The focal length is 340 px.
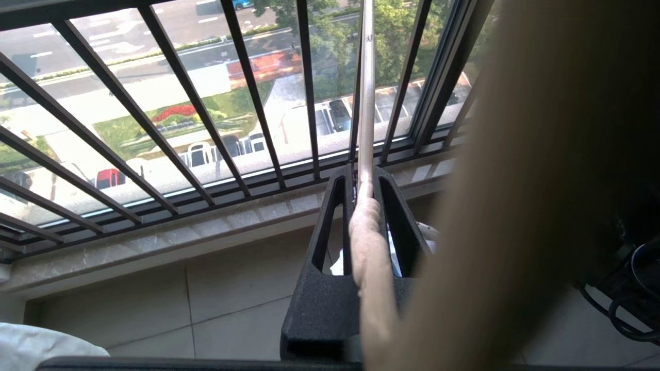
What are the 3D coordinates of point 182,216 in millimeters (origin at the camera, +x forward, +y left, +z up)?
(962, 436, -74)

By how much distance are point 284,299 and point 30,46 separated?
0.935m

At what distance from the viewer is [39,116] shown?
1.962ft

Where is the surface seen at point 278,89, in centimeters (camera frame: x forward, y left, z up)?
(68.5, 11.4, 20.5)

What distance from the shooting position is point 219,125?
73.6 centimetres

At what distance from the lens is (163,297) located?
1.139 metres

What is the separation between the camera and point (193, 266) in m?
1.170

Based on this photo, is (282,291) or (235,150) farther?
(282,291)

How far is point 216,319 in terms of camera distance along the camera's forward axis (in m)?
1.132

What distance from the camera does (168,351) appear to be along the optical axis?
1096 mm

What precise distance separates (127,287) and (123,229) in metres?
0.313

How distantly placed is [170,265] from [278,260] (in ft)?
1.237

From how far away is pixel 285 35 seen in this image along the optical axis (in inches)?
22.77

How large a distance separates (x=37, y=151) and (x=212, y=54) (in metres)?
0.422

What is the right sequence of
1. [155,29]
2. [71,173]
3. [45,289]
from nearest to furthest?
[155,29] → [71,173] → [45,289]

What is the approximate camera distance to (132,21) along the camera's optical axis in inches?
19.34

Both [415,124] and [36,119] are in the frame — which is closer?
[36,119]

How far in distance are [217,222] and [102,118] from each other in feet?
1.476

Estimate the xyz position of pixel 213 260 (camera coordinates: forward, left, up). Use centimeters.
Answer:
(117.8, 42.4, -24.8)

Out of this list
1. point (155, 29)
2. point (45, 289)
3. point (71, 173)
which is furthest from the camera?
point (45, 289)

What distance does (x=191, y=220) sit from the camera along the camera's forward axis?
3.299ft

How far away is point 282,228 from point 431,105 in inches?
23.16

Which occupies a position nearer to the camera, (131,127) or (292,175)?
(131,127)
